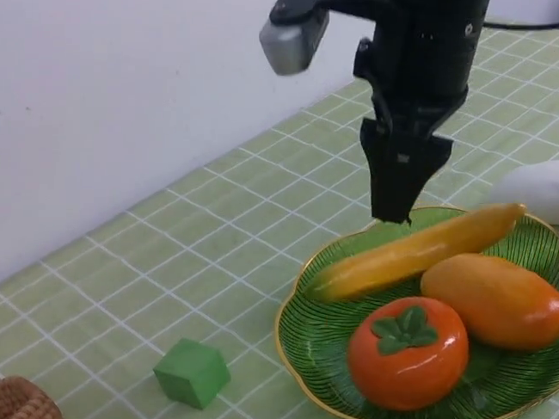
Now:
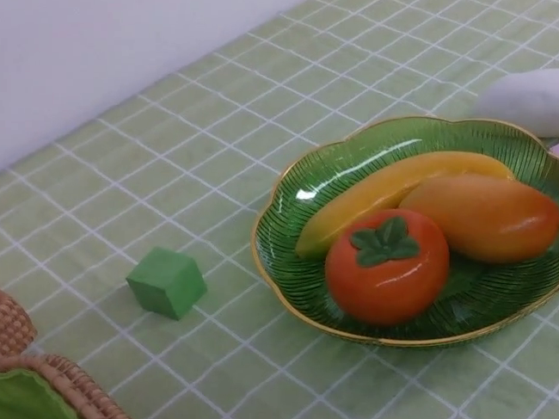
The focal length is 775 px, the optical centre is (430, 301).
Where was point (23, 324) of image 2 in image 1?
[54, 418]
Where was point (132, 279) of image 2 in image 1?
[158, 369]
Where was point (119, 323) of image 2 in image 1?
[145, 414]
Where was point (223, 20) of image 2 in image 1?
[248, 117]
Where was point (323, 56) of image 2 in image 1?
[343, 149]
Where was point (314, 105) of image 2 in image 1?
[334, 196]
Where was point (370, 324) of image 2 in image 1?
[390, 411]
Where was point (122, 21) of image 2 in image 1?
[153, 121]
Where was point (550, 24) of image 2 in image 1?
out of view
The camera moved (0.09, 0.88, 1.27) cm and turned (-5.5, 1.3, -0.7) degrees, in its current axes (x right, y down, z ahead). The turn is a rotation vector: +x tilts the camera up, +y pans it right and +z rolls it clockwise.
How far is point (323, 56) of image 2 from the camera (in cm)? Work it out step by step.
In image 1: (343, 149)
Lens distortion: small
Corrected for the turn = (343, 149) rotated by (5.5, -1.3, 0.7) degrees = (325, 68)
Disparity in y = 68 - 56 = 12 px
Pixels from centre = 68 - 301 = -233 px
Depth = (focal length · move down - pixels from centre · move ahead) / disparity = (775 · 0.88 - (-233) · 1.27) / 12 = (682 - (-295.91)) / 12 = 977.91 / 12 = 81.5 cm
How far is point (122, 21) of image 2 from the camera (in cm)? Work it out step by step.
In image 1: (153, 121)
Lens distortion: small
Corrected for the turn = (153, 121) rotated by (5.5, -1.3, 0.7) degrees = (128, 35)
Disparity in y = 35 - 21 = 14 px
Pixels from centre = 35 - 301 = -266 px
Depth = (focal length · move down - pixels from centre · move ahead) / disparity = (775 · 0.88 - (-266) · 1.27) / 14 = (682 - (-337.82)) / 14 = 1019.82 / 14 = 72.8 cm
